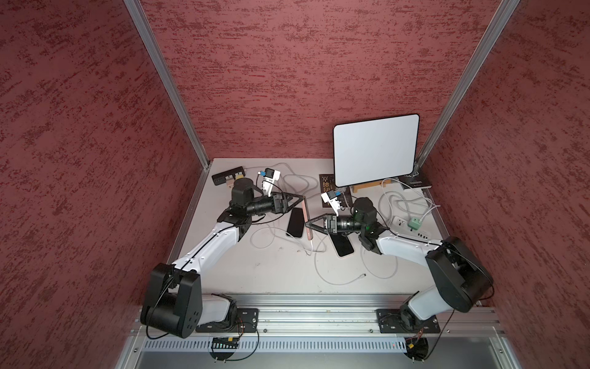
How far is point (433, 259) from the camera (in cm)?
46.5
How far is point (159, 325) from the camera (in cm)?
41.9
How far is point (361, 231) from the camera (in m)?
0.686
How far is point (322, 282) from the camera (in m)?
0.843
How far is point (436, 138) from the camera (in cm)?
111.1
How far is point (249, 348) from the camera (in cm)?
70.7
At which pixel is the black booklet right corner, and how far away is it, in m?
(416, 180), 1.143 m
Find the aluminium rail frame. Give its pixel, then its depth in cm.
(469, 337), 77.0 cm
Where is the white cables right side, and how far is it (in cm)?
(395, 193), 111.2 cm
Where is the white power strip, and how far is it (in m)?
(397, 224), 0.966 m
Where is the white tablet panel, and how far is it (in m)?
(388, 145), 1.043 m
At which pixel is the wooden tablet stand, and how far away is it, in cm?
(355, 188), 108.1 cm
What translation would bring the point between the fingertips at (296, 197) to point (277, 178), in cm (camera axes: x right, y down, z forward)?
-6.4, -6.8, -4.4
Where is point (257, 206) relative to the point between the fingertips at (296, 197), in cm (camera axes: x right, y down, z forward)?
-12.0, 2.1, -8.3
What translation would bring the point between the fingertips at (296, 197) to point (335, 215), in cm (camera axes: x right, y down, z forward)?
12.5, 5.0, -6.8
